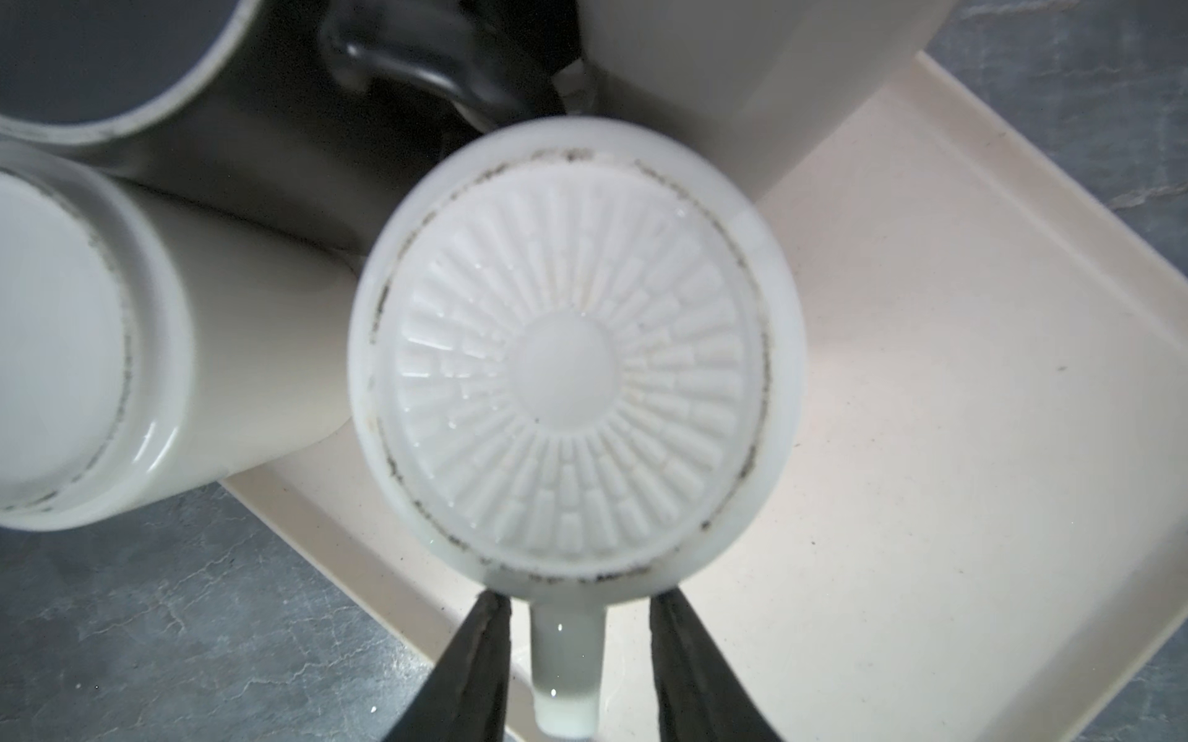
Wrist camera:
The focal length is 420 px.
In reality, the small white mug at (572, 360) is 3.2in wide.
